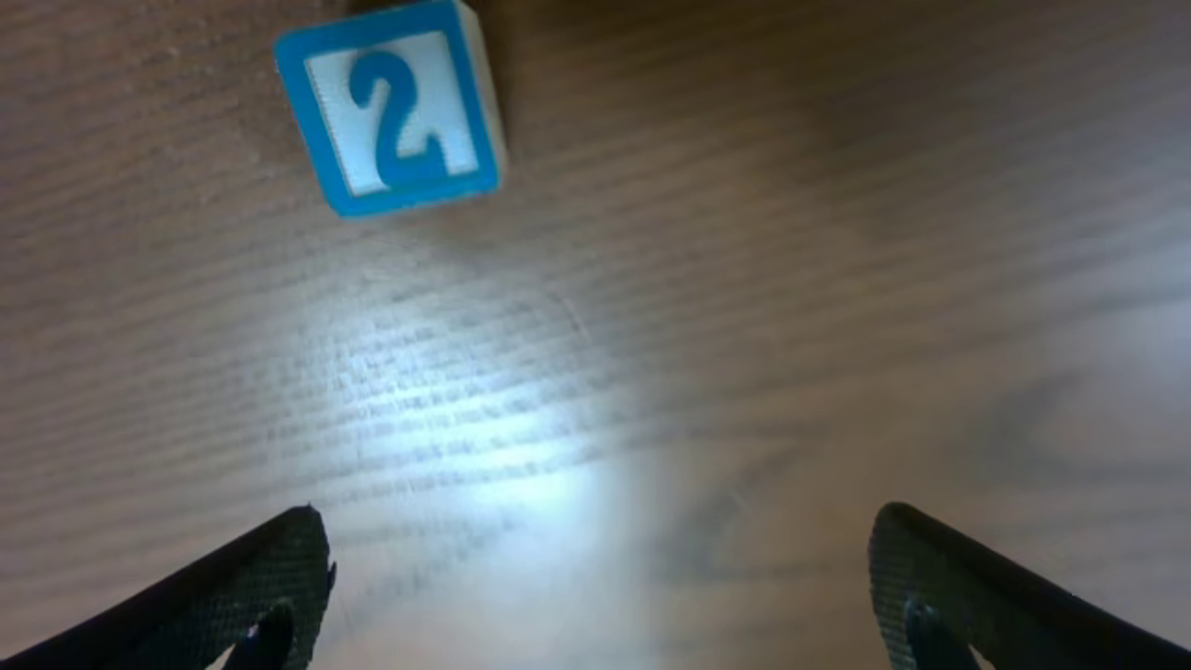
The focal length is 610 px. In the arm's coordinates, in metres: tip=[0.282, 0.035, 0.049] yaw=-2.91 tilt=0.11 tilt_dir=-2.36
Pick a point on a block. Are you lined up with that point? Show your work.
Block: pixel (386, 75)
Going straight down, the gripper lands at: (568, 381)
Gap right in the image ≈ -0.030 m
Gap up in the image ≈ 0.071 m
Image right, in the arm's axes = (cos(yaw), sin(yaw)) = (cos(-2.91), sin(-2.91)) = (-0.973, -0.230)
Image up, in the arm's axes = (-sin(yaw), cos(yaw)) = (0.230, -0.973)
Move = gap right · image right + gap up · image up = -0.030 · (-0.973, -0.230) + 0.071 · (0.230, -0.973) = (0.046, -0.062) m
Goal = tip + move = (0.282, 0.035) + (0.046, -0.062) = (0.328, -0.027) m
Length of the move = √(0.046² + (-0.062)²) = 0.077 m
Lined up (within 0.02 m)? 0.077 ≥ 0.02, so no
